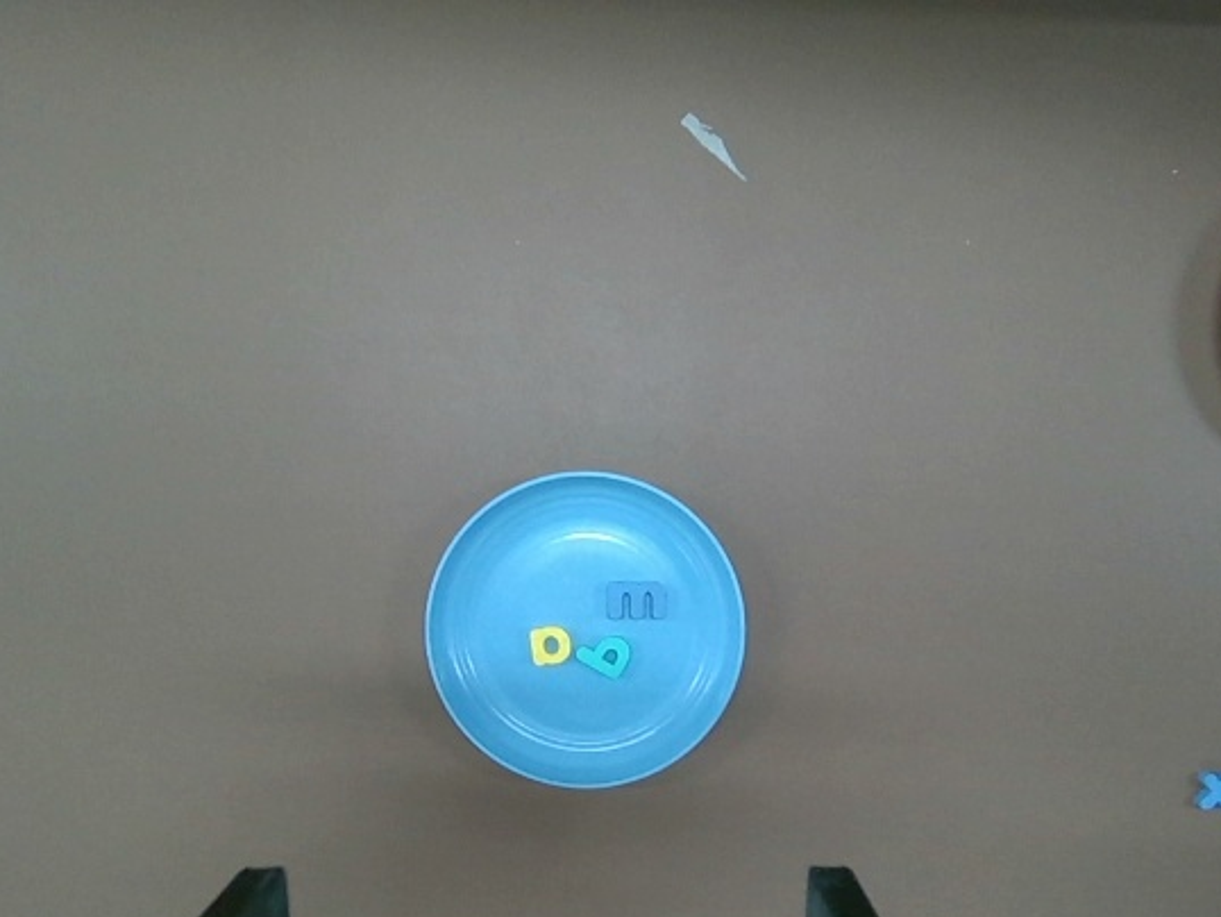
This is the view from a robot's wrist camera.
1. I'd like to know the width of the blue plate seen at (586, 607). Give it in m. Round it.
0.20 metres.
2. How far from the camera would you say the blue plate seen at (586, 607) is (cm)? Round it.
56 centimetres.
